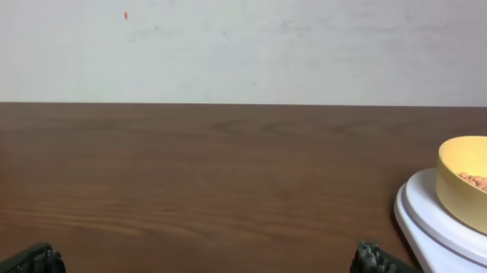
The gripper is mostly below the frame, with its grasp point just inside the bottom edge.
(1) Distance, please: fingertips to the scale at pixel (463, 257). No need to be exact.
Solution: About 11 inches
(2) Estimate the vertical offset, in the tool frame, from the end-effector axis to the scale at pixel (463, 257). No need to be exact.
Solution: 5 inches down
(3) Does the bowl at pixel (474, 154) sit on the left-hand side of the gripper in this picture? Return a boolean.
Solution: False
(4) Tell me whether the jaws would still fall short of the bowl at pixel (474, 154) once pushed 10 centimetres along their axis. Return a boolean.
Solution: True
